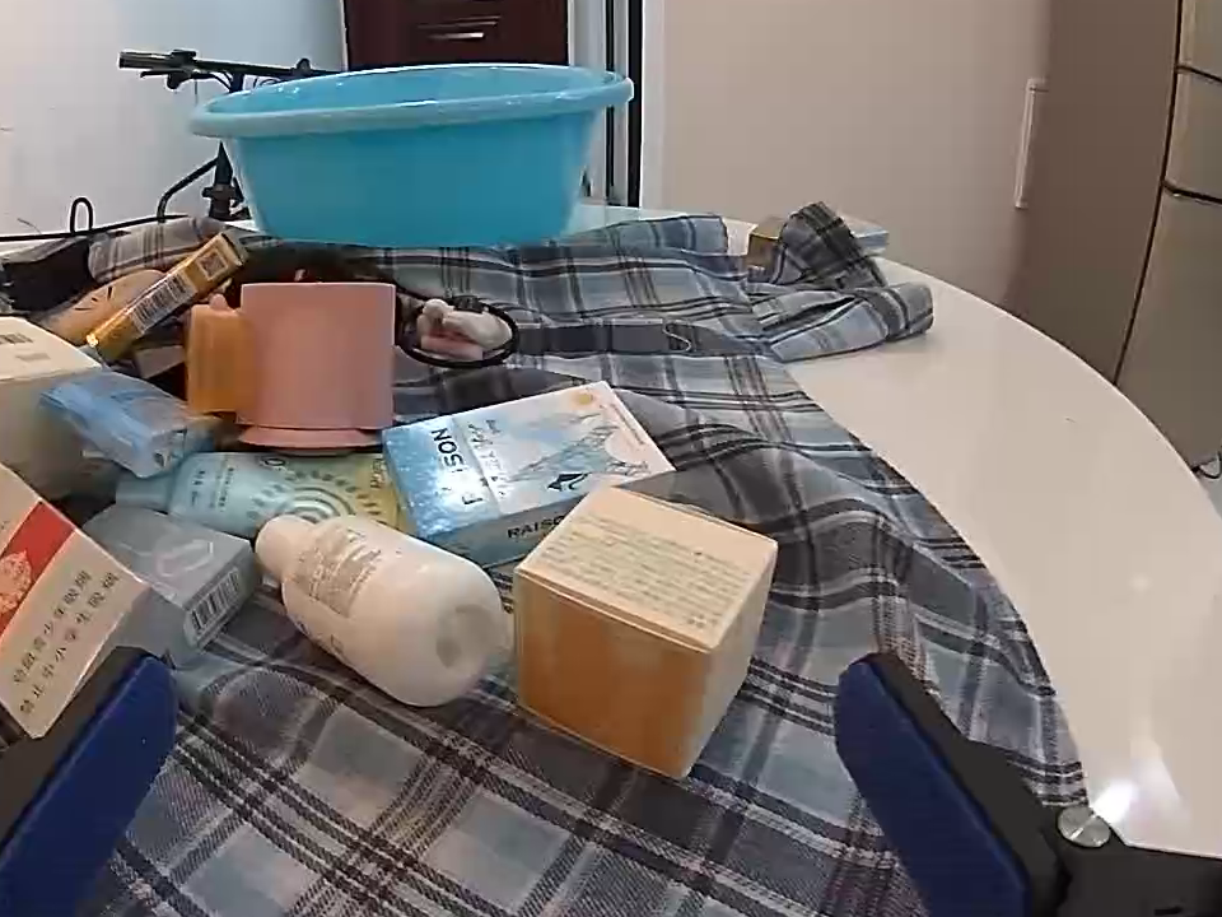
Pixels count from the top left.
Q1. Placing a thin print of this photo face down on a lightbox and looking down through the paper, which side would the pink cup appear on: left or right?
Options: right | left
A1. right

Q2. Does `assert z(the pink cup) >= z(the white bottle @ [388, 595])` pass, with z the distance along the camera's optical axis?
Options: yes | no
A2. yes

Q3. Starting from the centre of the picture, which direction leads toward the pink cup, right or left?
Options: right | left
A3. left

Q4. Suppose the picture is drawn on a screen starting at its bottom row. Which shows up first, the white bottle @ [388, 595] or the pink cup?
Options: the white bottle | the pink cup
A4. the white bottle

